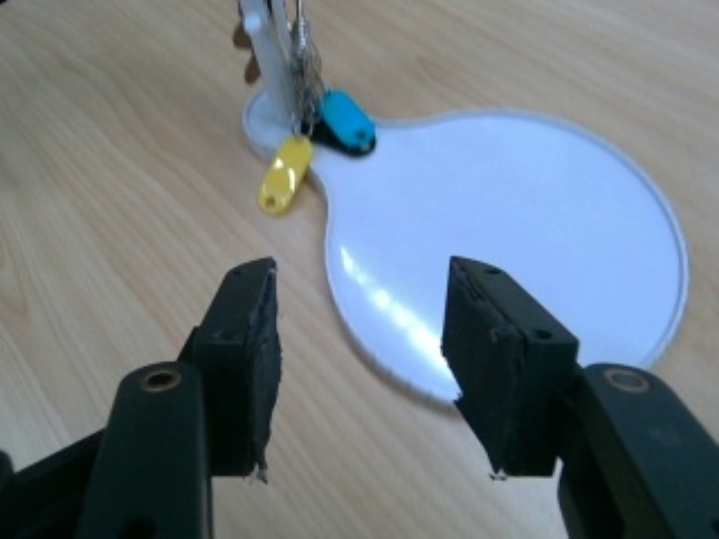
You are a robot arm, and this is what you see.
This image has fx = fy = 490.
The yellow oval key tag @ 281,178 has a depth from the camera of 28 cm.
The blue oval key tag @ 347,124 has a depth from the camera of 28 cm.
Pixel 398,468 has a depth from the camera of 22 cm.
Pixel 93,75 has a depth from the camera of 35 cm.
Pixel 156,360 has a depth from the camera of 24 cm.
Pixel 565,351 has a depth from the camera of 7 cm.
